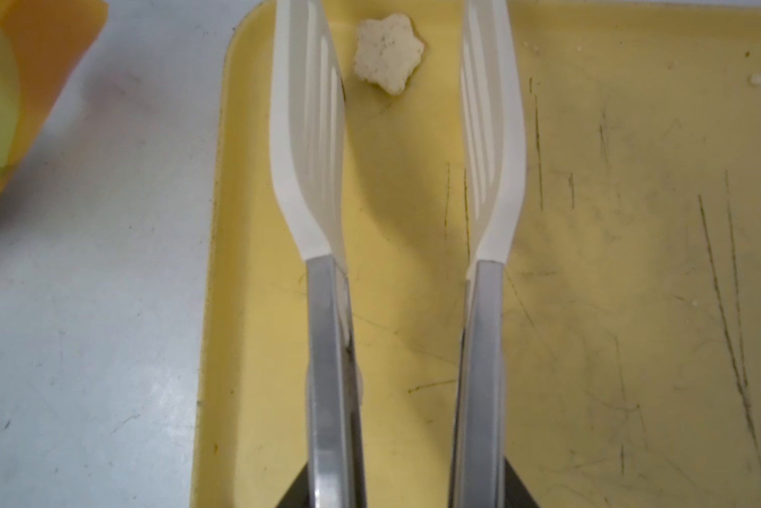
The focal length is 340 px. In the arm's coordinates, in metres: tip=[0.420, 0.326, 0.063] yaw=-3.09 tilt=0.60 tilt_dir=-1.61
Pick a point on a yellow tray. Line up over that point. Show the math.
Yellow tray: pixel (670, 232)
Spot straight below the gripper: (402, 427)
Error right in the image ≈ 0.111 m
Error up in the image ≈ 0.073 m
Image right, in the arm's axes = (cos(yaw), sin(yaw)) = (cos(-3.09), sin(-3.09)) = (-0.999, -0.052)
Image up, in the arm's axes = (-sin(yaw), cos(yaw)) = (0.052, -0.999)
Move = error right * image right + error up * image up = 0.111 * (-0.999, -0.052) + 0.073 * (0.052, -0.999) = (-0.107, -0.079) m
Target = tip + move = (0.420, 0.326) + (-0.107, -0.079) = (0.313, 0.247) m
Distance to move = sqrt((-0.107)^2 + (-0.079)^2) = 0.133 m
Lined up before the move (within 0.02 m)? 0.133 >= 0.02, so no
